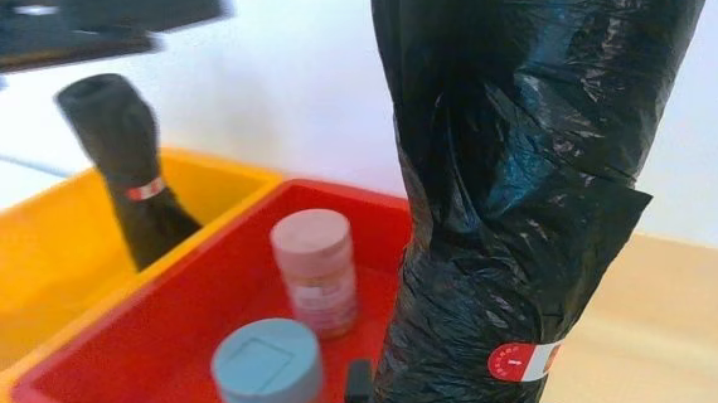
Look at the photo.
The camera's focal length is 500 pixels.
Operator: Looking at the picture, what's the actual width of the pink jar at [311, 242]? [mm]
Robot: About 47 millimeters.
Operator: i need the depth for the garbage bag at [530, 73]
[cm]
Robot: About 7.6 centimeters.
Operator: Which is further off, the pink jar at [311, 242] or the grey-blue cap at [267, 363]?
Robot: The pink jar.
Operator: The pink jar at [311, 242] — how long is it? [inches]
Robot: About 3.5 inches.
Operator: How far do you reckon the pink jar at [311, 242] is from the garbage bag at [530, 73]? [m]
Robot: About 0.247 meters.
